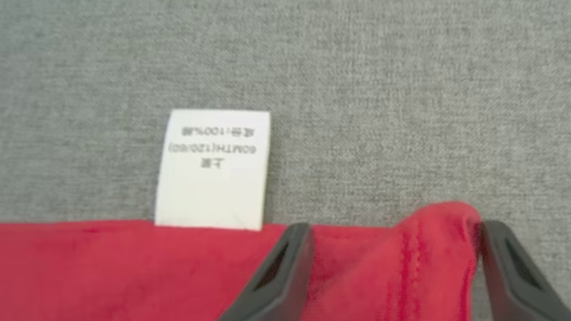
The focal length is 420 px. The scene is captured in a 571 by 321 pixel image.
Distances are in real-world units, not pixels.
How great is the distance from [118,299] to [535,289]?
9.8 cm

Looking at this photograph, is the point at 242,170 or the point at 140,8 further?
the point at 140,8

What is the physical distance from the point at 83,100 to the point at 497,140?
122 mm

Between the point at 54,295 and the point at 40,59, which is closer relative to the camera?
the point at 54,295

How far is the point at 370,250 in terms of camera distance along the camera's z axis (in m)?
0.103

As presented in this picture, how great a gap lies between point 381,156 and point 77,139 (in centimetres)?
8.7

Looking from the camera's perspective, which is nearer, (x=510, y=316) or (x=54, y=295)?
(x=510, y=316)

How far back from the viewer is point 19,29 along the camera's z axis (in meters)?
0.156

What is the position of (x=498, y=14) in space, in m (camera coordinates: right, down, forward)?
(0.065, -0.046, 0.124)

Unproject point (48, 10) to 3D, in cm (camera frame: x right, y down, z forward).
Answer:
(-7.5, -4.8, 15.7)

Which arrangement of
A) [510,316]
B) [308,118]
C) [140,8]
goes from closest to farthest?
[510,316]
[308,118]
[140,8]

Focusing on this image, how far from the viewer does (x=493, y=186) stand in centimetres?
10.6

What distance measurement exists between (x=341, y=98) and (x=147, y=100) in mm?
57

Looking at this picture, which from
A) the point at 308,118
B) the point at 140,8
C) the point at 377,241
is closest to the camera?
the point at 377,241

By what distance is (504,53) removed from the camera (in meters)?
0.119

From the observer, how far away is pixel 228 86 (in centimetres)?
13.3

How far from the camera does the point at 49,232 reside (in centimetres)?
12.6

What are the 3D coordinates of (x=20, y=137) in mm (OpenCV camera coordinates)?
(-76, -6, 140)

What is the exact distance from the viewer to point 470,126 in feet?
0.372

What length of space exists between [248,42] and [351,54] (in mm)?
32

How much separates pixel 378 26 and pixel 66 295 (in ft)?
0.371

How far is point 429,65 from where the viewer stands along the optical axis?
0.402ft

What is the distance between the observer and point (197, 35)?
142 millimetres
